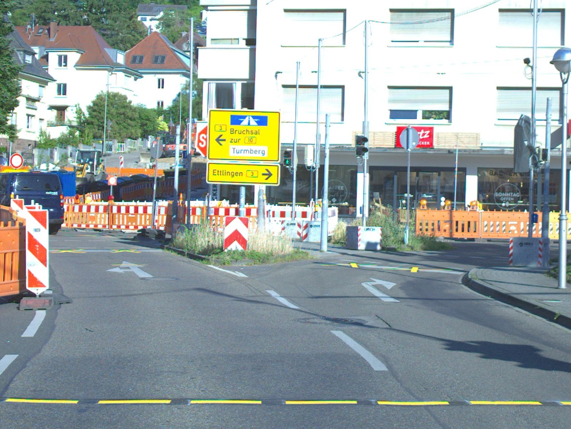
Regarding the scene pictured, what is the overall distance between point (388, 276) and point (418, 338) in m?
10.0

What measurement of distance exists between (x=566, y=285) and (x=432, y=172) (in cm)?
3341

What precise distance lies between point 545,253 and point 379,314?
11316 millimetres

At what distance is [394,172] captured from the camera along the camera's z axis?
5360 centimetres

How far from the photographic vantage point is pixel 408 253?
3137cm

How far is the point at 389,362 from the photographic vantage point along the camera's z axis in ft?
37.3

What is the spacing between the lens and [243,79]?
50884 mm

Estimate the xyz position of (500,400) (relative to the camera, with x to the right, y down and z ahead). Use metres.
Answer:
(1.59, 1.37, 9.32)

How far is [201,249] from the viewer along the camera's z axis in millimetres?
29626

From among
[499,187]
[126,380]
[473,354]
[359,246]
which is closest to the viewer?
[126,380]

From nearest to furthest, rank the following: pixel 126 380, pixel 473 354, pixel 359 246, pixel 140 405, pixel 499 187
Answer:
pixel 140 405
pixel 126 380
pixel 473 354
pixel 359 246
pixel 499 187

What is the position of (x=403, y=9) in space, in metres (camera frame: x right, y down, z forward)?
(4.61, -7.96, 49.10)

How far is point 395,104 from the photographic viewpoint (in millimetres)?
48938

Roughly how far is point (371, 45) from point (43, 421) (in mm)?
41843

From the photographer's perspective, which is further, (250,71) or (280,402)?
(250,71)

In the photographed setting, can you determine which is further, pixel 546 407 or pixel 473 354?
pixel 473 354

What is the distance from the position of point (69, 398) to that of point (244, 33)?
140ft

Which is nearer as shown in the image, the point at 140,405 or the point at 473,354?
the point at 140,405

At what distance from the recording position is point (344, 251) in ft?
102

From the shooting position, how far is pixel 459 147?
154ft

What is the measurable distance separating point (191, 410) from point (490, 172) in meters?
45.0

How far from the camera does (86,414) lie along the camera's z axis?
28.3 feet

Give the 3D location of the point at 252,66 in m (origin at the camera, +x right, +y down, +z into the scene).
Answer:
(-1.33, -5.95, 50.63)
